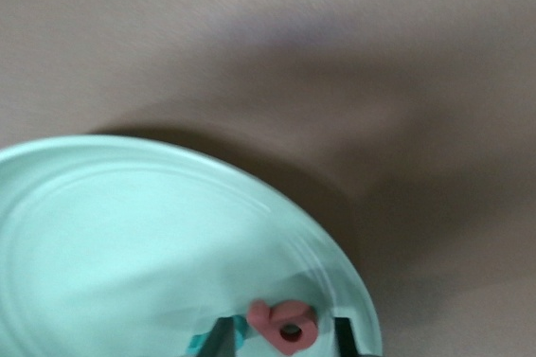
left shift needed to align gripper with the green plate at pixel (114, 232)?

yes

